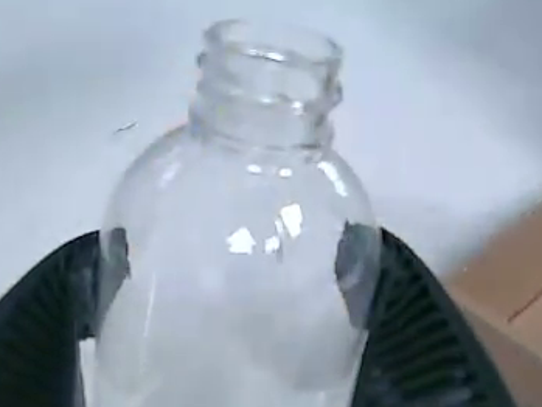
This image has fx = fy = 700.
(1) The spot at [61, 233] or the spot at [8, 6]: which one is nearer the camera? Answer in a sentence.
Solution: In the depth comparison of the spot at [61, 233] and the spot at [8, 6], the closer one is the spot at [61, 233].
(2) Tell me how far into the scene the spot at [353, 160] sits, measured from the camera. (Unit: centimetres) Answer in a sentence.
Solution: The z-distance from the camera to the spot at [353, 160] is 35.8 cm.
(3) Verify: the spot at [444, 319] has smaller depth from the camera than the spot at [17, 263].
Solution: yep
(4) I want to know how far the spot at [454, 330] is from the camera. (Unit: centimetres) Answer in a sentence.
Solution: From the lens, the spot at [454, 330] is about 10.3 cm away.
(5) Kindly provide the distance between the spot at [353, 160] and the spot at [8, 6]. (Unit: centimetres) Answer in a sentence.
Solution: The distance from the spot at [353, 160] to the spot at [8, 6] is 32.1 cm.
